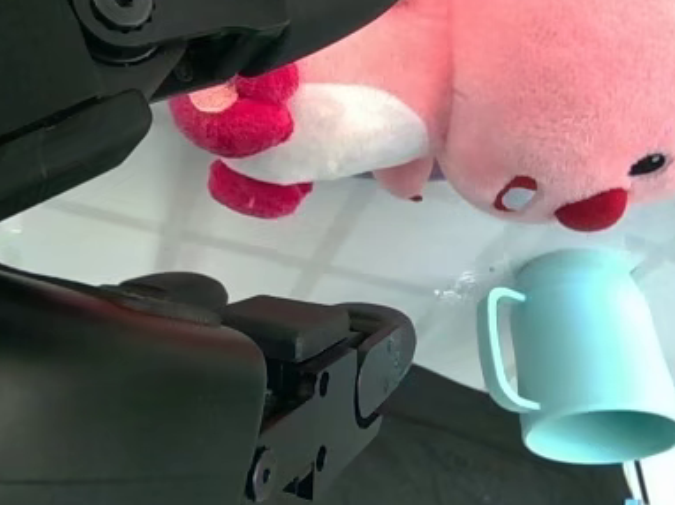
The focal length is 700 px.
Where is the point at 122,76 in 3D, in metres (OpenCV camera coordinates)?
(-0.027, -0.022, 0.084)

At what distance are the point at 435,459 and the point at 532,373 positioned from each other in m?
0.485

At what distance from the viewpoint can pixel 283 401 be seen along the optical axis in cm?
11.7

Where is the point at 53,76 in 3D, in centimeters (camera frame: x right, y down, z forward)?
(-3.2, -2.0, 7.6)

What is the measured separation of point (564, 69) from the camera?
6.85 inches

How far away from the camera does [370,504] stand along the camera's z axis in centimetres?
78.5

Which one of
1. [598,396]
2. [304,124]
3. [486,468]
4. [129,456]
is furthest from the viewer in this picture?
[486,468]

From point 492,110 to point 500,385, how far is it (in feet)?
0.679

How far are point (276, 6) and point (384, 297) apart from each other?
0.359 metres

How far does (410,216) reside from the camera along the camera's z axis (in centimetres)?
37.9

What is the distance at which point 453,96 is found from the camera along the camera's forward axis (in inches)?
7.37

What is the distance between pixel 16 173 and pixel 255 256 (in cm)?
34.3

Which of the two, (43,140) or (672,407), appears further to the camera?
(672,407)

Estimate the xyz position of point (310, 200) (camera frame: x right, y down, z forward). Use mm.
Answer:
(-15, -28, 372)

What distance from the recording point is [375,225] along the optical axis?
388 mm

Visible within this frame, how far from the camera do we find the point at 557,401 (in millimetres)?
348

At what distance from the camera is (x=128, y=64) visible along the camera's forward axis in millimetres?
84

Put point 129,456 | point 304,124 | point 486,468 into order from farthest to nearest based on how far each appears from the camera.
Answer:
1. point 486,468
2. point 304,124
3. point 129,456

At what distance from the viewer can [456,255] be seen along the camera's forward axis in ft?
1.331

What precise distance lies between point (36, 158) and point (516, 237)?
13.39 inches

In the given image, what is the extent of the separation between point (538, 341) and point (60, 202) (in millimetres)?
266

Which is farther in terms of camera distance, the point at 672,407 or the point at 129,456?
the point at 672,407

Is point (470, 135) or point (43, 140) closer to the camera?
point (43, 140)
